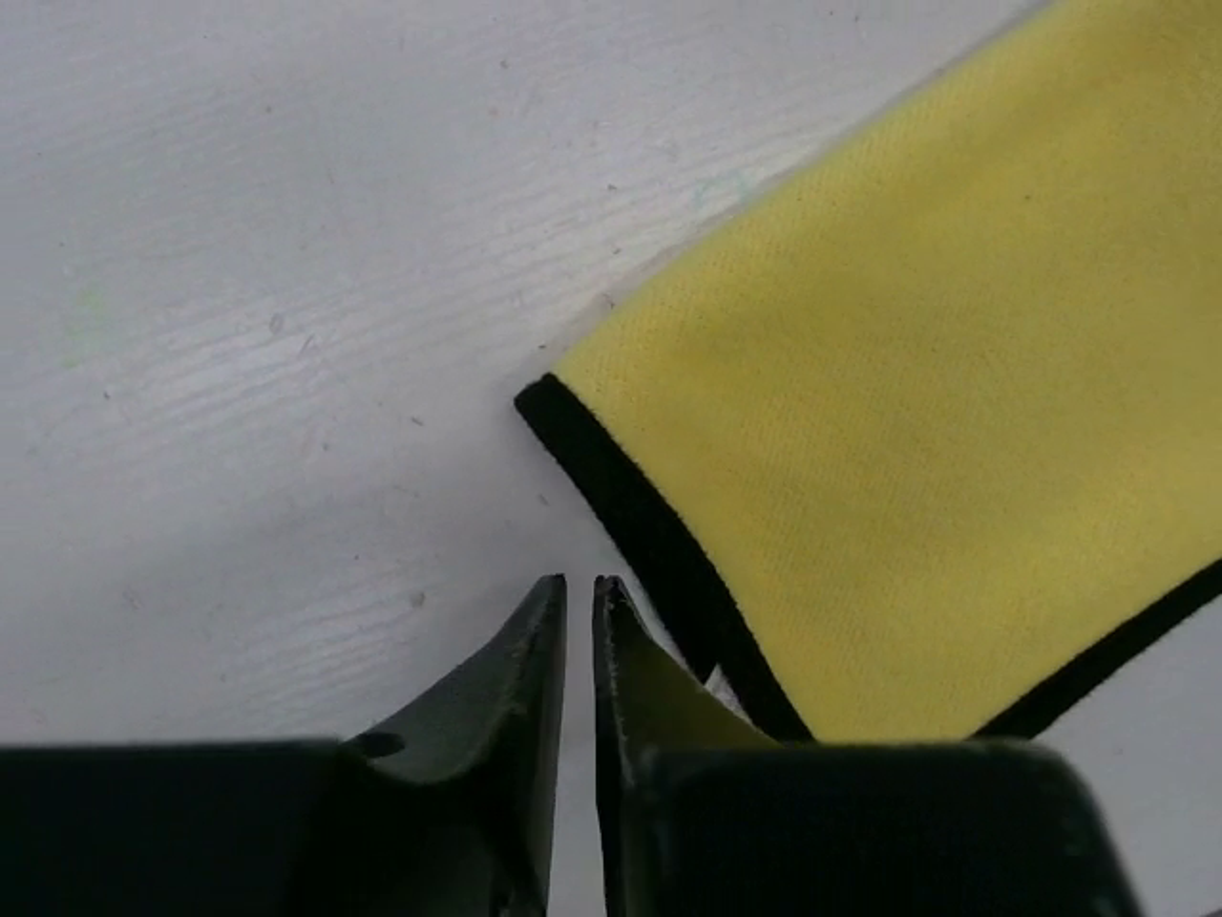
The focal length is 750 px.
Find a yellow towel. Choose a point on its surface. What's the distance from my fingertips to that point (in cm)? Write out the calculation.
Where the fingertips would meet: at (582, 587), depth: about 14.8 cm
Yellow towel: at (892, 444), depth: about 17.2 cm
Ahead = object depth - fingertip depth = 17.2 - 14.8 = 2.4 cm
Right of the fingertips: about 7.1 cm
Down from the fingertips: about -2.9 cm
Distance = sqrt(ahead^2 + right^2 + down^2) = sqrt(2.4^2 + 7.1^2 + (-2.9)^2) = 8.0 cm
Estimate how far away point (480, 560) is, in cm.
17.0
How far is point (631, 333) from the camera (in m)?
0.17
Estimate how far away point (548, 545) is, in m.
0.17
